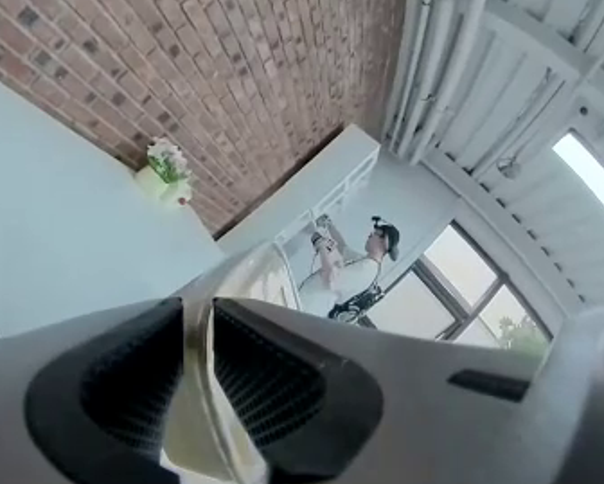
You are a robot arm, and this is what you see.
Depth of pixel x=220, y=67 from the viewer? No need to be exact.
In this image, the depth of pixel x=220, y=67 is roughly 74cm.

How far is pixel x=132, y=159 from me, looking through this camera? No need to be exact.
The estimated depth of pixel x=132, y=159 from the camera is 77cm.

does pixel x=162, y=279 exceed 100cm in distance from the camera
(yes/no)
No.

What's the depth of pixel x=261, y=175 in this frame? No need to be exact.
From where the picture was taken, pixel x=261, y=175 is about 156cm away.

